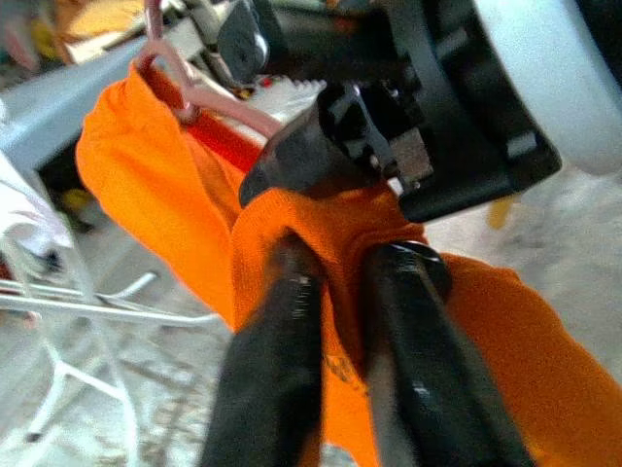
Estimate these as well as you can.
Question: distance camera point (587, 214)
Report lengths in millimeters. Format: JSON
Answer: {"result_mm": 914}

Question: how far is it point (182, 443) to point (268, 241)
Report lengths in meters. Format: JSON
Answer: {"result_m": 0.949}

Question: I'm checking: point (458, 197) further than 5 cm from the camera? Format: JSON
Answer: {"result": true}

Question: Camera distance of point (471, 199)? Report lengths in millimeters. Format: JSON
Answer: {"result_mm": 100}

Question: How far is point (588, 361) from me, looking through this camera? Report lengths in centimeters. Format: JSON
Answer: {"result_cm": 10.6}

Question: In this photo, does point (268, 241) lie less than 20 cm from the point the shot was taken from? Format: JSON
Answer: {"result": true}

